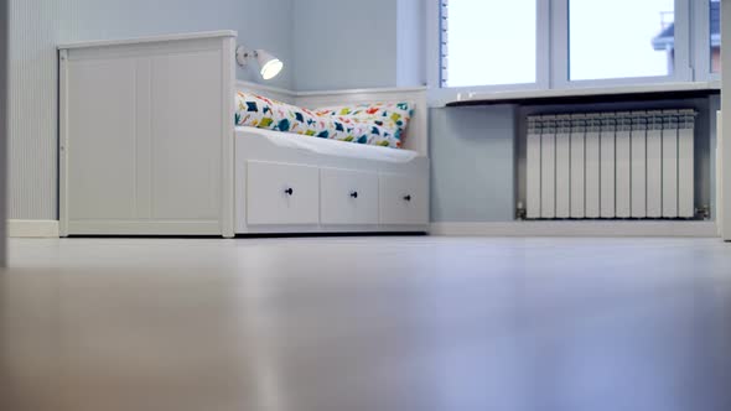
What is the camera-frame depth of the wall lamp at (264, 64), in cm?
501.2
